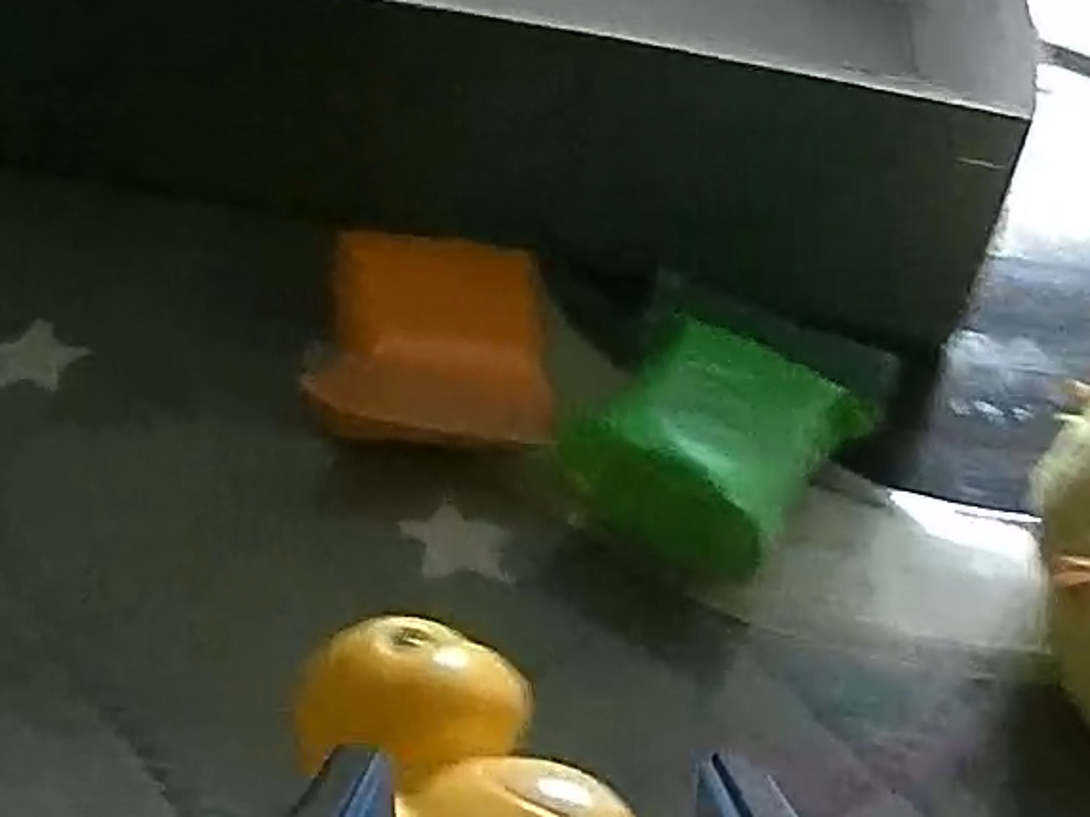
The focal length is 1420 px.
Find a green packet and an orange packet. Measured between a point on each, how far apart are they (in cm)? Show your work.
Green packet: pixel (696, 444), depth: about 26.2 cm
Orange packet: pixel (431, 339), depth: about 28.6 cm
Difference across the image: about 5.5 cm
Depth difference = 28.6 - 26.2 = 2.4 cm
Distance = sqrt(difference across the image^2 + depth difference^2) = sqrt(5.5^2 + 2.4^2) = 6.0 cm
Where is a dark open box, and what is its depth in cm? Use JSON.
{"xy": [479, 54], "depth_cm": 30.3}
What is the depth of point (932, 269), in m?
0.325
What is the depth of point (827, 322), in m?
0.340
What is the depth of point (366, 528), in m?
0.279
